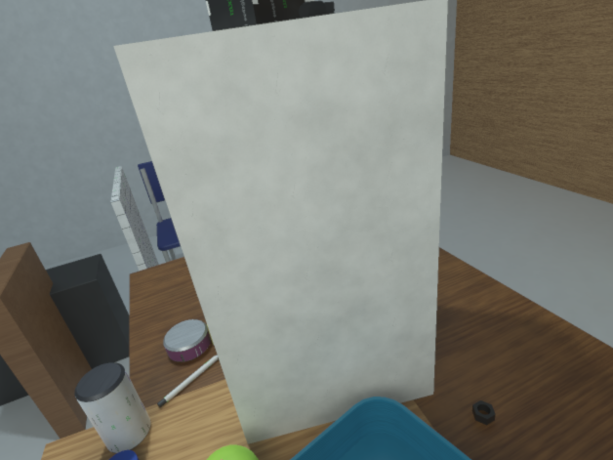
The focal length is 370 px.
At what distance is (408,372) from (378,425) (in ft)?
0.272

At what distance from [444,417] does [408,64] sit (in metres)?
0.472

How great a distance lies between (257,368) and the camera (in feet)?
1.539

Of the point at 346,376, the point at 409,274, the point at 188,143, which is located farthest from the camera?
the point at 346,376

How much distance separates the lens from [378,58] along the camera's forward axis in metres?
0.334

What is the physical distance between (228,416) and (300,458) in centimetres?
18.2

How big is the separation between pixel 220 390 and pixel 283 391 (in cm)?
17.7

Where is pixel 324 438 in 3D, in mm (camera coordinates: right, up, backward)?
(22, -256, -451)

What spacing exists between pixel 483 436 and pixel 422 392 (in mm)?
93

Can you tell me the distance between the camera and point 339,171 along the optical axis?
1.227 ft

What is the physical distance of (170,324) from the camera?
0.792 meters

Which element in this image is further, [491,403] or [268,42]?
[491,403]

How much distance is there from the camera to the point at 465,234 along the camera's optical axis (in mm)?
2621

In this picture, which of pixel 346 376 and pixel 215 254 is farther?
pixel 346 376

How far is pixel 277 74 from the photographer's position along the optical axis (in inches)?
12.75

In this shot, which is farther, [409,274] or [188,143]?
[409,274]

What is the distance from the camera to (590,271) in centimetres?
208.8

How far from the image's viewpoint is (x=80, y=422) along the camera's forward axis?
1580 mm

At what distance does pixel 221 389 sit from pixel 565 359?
562 mm

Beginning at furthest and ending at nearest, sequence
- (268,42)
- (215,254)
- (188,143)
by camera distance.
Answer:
(215,254)
(188,143)
(268,42)

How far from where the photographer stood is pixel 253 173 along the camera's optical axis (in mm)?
358

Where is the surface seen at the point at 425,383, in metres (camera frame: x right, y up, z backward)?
(0.176, -0.228, -0.545)

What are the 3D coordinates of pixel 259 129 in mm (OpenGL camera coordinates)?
(-44, 94, -341)
